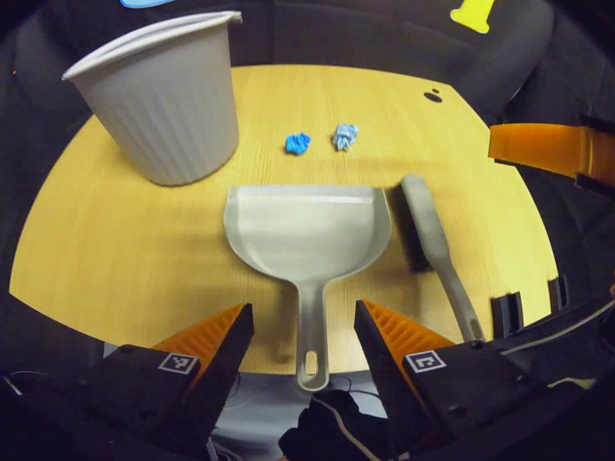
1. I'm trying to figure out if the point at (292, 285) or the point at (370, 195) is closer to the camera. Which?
point at (292, 285)
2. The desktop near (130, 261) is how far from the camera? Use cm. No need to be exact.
25
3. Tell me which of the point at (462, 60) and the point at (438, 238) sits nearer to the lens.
point at (438, 238)
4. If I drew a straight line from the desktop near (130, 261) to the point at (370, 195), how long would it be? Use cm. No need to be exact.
32
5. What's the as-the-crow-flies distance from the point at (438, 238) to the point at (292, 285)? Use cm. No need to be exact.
17
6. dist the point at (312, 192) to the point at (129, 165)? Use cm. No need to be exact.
30
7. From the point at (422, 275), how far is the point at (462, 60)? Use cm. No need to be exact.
62
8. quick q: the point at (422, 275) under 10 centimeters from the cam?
no
